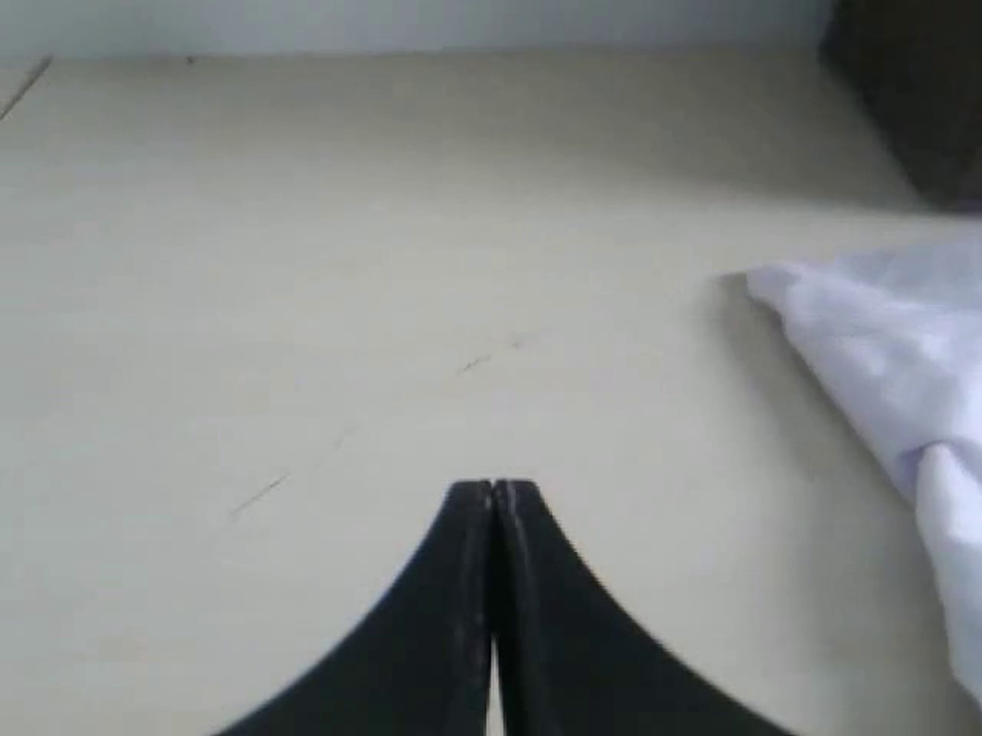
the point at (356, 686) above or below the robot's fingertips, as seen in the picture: below
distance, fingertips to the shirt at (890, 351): 0.274 meters
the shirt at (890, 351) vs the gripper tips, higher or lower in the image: higher
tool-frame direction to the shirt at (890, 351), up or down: down
